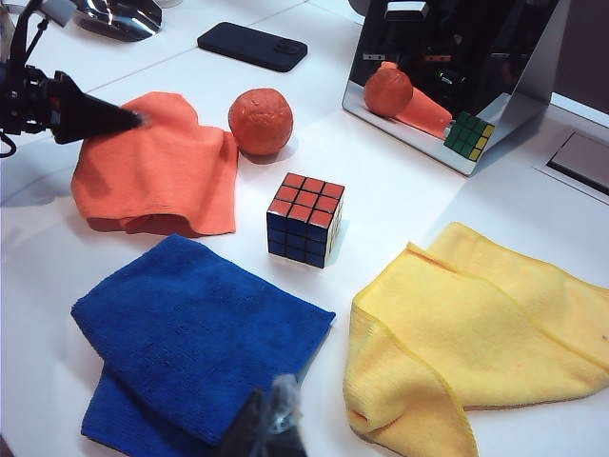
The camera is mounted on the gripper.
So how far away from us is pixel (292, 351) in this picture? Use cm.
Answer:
~33.7 centimeters
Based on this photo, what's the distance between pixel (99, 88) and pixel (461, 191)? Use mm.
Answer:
~493 millimeters
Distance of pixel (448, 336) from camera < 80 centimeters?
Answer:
yes
